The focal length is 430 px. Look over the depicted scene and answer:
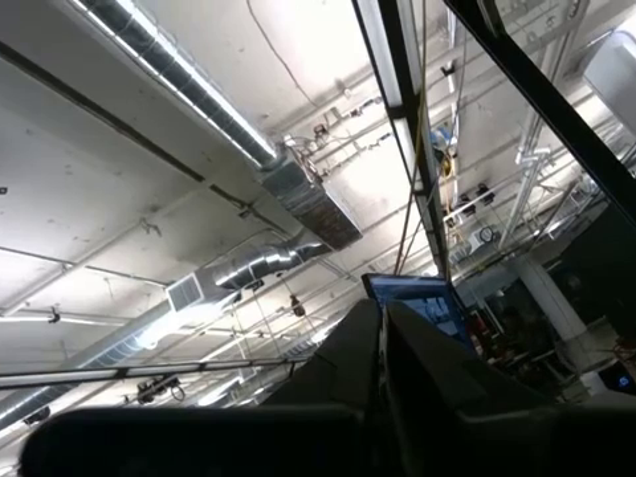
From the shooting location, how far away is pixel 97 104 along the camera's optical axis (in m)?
2.22

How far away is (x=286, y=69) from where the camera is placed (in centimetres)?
247.4

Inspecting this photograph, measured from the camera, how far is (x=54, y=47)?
6.252 feet

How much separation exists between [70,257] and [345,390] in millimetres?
3486

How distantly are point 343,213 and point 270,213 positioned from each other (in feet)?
2.20

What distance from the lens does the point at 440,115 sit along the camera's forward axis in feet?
10.98

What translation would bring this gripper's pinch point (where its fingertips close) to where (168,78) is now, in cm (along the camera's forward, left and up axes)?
(174.4, 64.5, 69.7)

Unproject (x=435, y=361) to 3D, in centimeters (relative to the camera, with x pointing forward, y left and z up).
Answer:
(7.1, -2.0, -2.0)

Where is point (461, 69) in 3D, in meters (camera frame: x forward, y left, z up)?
(2.955, -1.009, 1.185)

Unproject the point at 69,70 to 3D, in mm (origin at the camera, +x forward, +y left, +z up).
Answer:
(2020, 1134, 768)

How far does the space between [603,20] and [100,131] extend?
3.58 meters

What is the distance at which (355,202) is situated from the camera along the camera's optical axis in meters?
3.94

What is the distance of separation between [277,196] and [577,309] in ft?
11.04

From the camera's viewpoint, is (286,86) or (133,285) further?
(133,285)

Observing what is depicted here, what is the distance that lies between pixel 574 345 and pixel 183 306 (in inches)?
147.60

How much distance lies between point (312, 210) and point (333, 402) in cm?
326.5

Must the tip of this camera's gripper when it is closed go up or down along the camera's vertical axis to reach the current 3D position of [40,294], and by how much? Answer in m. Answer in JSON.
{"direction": "down", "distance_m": 0.396}

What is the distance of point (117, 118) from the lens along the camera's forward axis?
2.33 m

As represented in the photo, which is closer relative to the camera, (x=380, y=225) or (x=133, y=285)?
(x=133, y=285)

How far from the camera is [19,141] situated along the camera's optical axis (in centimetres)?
219.9

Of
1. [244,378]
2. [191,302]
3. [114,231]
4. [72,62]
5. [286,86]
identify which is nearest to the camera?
[72,62]

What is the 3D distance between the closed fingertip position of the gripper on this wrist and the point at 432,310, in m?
1.18

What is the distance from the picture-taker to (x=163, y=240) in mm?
3410

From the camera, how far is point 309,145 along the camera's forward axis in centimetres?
305.5

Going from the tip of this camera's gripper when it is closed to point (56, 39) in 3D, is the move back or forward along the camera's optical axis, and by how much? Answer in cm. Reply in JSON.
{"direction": "forward", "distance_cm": 177.4}

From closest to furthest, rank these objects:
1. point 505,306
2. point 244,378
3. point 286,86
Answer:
point 286,86 → point 505,306 → point 244,378

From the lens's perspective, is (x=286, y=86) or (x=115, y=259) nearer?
(x=286, y=86)
